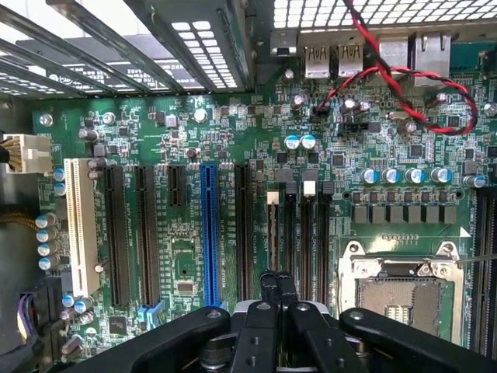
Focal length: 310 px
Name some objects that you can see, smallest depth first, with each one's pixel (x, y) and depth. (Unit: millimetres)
cylindrical capacitor: [297, 102], 171 mm
cylindrical capacitor: [437, 175], 173 mm
cylindrical capacitor: [412, 176], 173 mm
cylindrical capacitor: [392, 176], 175 mm
cylindrical capacitor: [470, 181], 175 mm
cylindrical capacitor: [368, 176], 176 mm
cylindrical capacitor: [308, 142], 176 mm
cylindrical capacitor: [292, 142], 177 mm
black expansion slot: [242, 172], 181 mm
cylindrical capacitor: [84, 134], 182 mm
white PCI slot: [80, 189], 182 mm
black expansion slot: [144, 176], 184 mm
blue expansion slot: [209, 173], 185 mm
black expansion slot: [483, 339], 186 mm
cylindrical capacitor: [46, 235], 192 mm
black expansion slot: [116, 214], 192 mm
cylindrical capacitor: [46, 249], 193 mm
cylindrical capacitor: [49, 219], 194 mm
cylindrical capacitor: [83, 305], 196 mm
cylindrical capacitor: [75, 341], 204 mm

